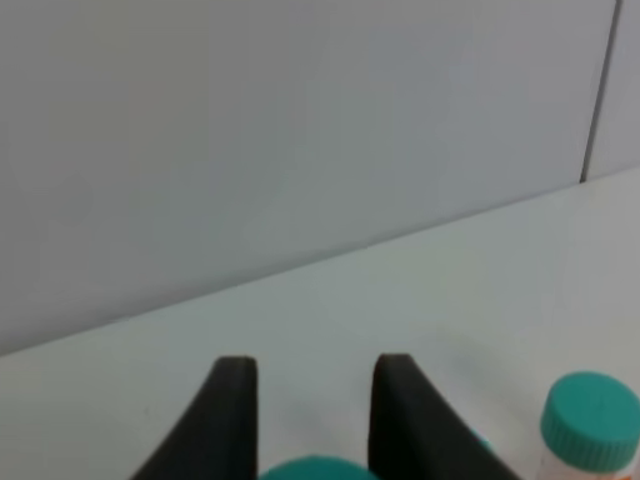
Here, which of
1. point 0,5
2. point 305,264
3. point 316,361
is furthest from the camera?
point 305,264

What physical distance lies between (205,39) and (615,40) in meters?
0.28

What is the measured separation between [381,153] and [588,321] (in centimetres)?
14.8

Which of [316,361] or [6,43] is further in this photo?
[316,361]

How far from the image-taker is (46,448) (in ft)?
1.12

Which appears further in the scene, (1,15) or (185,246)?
(185,246)

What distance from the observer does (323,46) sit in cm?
39.5

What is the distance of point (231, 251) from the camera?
44.3 cm

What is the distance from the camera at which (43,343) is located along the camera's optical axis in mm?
413

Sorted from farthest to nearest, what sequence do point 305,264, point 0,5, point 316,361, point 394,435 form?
point 305,264
point 316,361
point 0,5
point 394,435

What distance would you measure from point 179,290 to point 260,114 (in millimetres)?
116

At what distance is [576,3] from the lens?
0.46 meters

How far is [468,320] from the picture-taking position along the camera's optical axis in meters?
0.41

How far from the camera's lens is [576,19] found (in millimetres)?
466

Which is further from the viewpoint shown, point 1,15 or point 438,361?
point 438,361

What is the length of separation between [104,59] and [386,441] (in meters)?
0.29

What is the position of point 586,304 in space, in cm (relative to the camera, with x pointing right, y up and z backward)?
(14.4, -3.5, -41.9)

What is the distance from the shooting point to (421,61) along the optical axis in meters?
0.43

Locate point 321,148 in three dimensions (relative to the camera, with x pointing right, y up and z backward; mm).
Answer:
(1, 53, -432)

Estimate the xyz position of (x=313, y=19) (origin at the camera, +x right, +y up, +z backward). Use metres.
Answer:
(-0.004, 0.112, -0.383)

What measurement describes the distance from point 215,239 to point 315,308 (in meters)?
0.07

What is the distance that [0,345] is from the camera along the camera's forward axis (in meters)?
0.40

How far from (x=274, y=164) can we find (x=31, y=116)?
0.439ft
